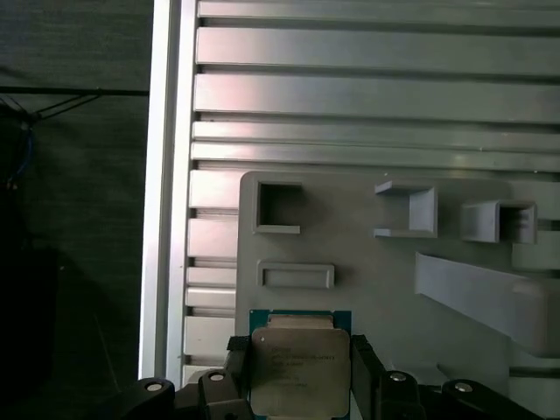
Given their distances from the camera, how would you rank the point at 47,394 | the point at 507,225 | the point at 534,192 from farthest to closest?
the point at 47,394 > the point at 534,192 > the point at 507,225

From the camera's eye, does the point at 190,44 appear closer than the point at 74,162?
Yes

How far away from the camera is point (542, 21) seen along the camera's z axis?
0.28m

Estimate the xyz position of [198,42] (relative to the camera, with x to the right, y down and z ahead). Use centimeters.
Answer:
(-6.7, -14.3, 28.9)

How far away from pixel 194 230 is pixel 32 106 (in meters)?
1.11

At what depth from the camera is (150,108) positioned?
0.29m

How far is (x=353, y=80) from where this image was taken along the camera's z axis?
28.5 cm

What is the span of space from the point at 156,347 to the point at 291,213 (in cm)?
15.6

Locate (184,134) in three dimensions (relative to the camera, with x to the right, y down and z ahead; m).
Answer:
(-0.078, -0.066, 0.286)

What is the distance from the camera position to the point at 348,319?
166mm

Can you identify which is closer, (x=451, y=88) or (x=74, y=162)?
(x=451, y=88)

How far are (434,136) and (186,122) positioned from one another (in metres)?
0.20

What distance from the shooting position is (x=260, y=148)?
0.29 meters

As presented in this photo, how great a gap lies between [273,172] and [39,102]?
3.709 ft

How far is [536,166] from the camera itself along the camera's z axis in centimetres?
28.2

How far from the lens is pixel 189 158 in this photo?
28.6 cm

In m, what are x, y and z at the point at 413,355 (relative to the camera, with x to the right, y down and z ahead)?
(0.107, 0.112, 0.272)

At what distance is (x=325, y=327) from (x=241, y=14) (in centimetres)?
26.1

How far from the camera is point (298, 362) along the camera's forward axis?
5.82 inches

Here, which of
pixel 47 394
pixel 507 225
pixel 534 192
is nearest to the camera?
pixel 507 225

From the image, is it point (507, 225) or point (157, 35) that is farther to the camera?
point (157, 35)

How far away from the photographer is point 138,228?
3.701ft

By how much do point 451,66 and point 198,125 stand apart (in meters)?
0.21
